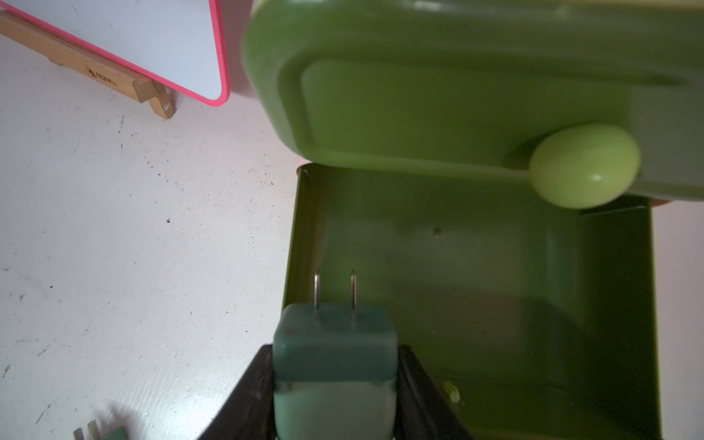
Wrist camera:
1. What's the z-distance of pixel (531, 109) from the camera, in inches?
2.7in
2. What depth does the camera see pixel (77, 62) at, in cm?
23.7cm
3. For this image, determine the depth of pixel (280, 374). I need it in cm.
7.1cm
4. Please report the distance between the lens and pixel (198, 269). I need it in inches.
10.0in
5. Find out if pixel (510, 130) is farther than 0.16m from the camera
No
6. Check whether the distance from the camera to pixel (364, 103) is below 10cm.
Yes
